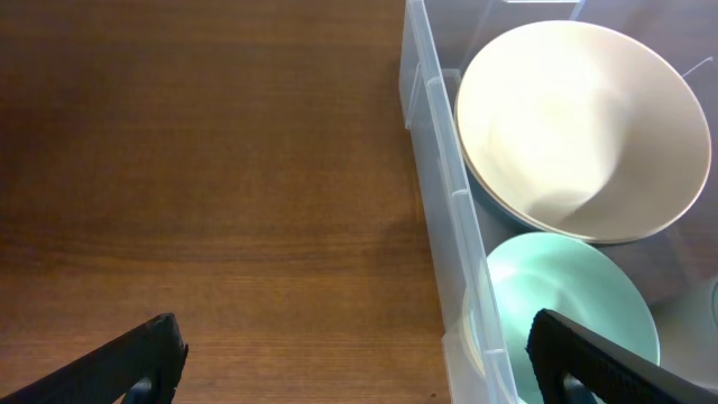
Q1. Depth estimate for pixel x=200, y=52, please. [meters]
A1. 0.419 meters

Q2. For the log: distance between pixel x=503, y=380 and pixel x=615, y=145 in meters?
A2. 0.281 meters

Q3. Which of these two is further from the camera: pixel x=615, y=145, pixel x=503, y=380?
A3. Pixel x=615, y=145

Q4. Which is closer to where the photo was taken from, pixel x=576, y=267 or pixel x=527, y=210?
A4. Pixel x=576, y=267

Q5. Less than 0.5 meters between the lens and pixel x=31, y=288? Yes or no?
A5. Yes

